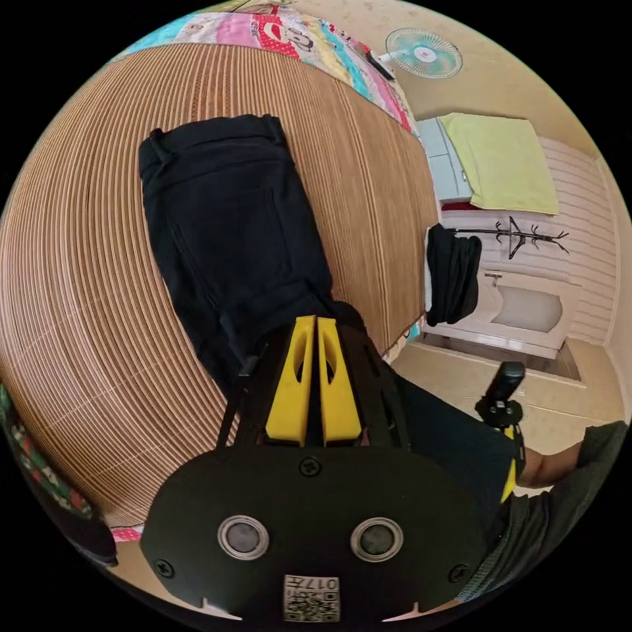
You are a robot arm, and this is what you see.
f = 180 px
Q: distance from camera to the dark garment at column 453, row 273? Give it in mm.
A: 507
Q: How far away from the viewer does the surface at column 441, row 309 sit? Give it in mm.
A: 595
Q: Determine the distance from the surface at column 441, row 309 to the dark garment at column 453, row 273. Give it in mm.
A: 143
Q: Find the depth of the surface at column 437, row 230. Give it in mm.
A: 509
